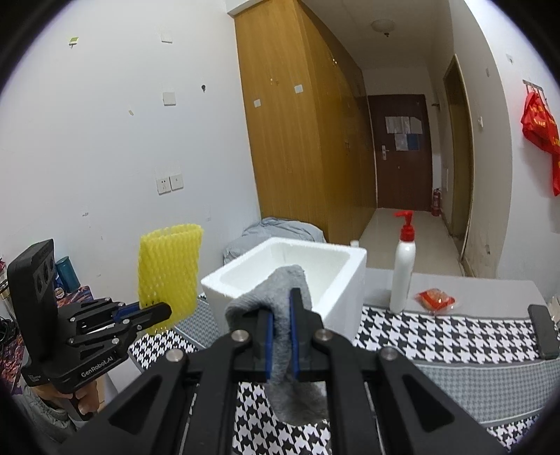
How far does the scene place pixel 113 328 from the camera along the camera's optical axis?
0.128m

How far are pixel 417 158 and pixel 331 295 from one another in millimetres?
3763

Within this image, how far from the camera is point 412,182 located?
121.99 inches

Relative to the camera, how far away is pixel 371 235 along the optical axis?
8.427 ft

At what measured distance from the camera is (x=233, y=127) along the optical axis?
1.420 metres

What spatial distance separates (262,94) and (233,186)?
753 millimetres

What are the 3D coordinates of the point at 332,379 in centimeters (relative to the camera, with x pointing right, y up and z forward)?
(1.6, -4.4, 5.4)

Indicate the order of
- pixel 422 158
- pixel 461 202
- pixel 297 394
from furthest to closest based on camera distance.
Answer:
pixel 422 158
pixel 461 202
pixel 297 394

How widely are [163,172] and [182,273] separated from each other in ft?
3.583

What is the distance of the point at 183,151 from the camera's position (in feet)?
3.659

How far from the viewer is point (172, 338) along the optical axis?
379 mm

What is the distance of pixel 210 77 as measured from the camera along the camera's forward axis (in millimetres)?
1140

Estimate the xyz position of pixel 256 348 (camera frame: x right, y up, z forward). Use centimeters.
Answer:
(-0.9, -4.2, 7.4)

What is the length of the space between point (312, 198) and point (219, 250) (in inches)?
29.41

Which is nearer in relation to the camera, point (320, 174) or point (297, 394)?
point (297, 394)

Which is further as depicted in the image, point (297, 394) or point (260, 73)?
point (260, 73)

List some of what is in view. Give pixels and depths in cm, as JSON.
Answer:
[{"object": "white pump bottle", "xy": [403, 269], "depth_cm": 33.2}, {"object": "grey sock", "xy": [298, 389], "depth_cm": 9.0}, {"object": "red packet", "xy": [435, 298], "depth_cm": 34.1}, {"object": "box", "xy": [347, 276], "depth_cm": 24.6}, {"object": "houndstooth cloth", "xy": [438, 336], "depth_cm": 27.9}]

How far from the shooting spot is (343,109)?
172.5 cm
